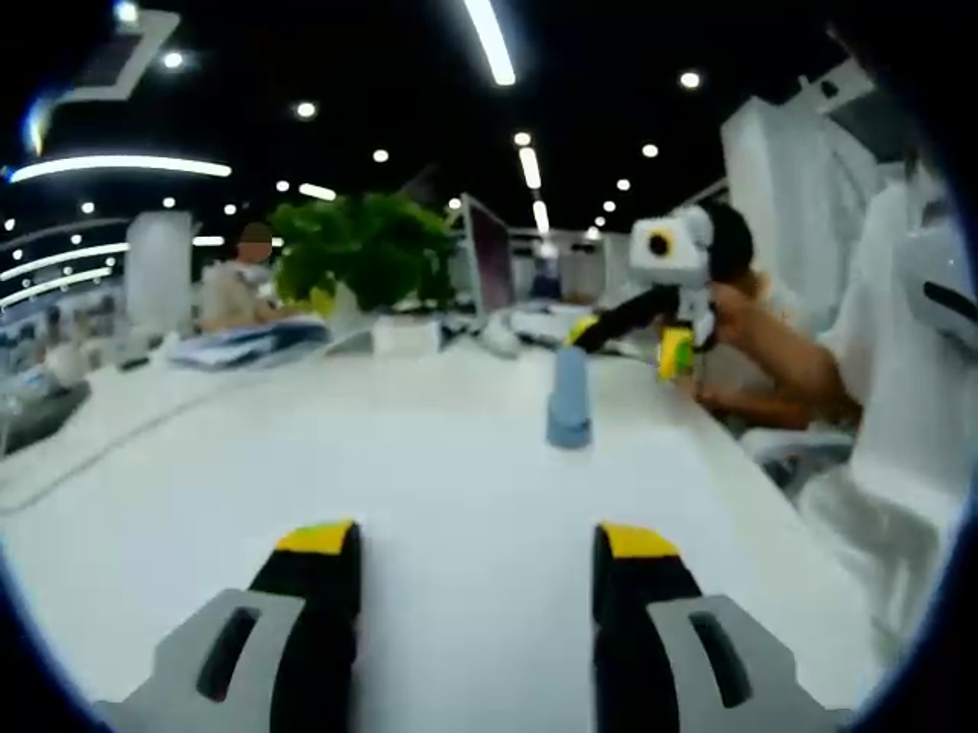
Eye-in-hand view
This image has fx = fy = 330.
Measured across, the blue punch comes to 23 millimetres.
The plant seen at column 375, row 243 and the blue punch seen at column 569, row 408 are 369 millimetres apart.
